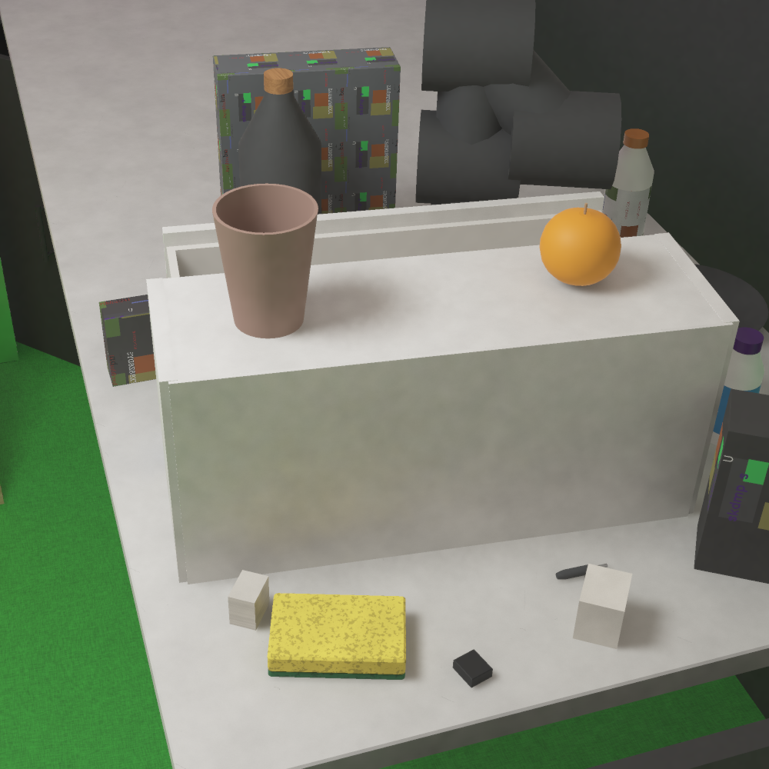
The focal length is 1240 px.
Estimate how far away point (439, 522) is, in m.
1.14
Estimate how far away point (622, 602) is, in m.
1.05
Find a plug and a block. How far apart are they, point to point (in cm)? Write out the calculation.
Plug: pixel (574, 572), depth ≈ 112.8 cm
Block: pixel (248, 600), depth ≈ 105.4 cm
Difference in the image plane ≈ 29.0 cm
Depth difference = 112.8 - 105.4 = 7.4 cm
Total distance = √(difference in the image plane² + depth difference²) = √(29.0² + 7.4²) = 29.9 cm
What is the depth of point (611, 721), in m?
1.94
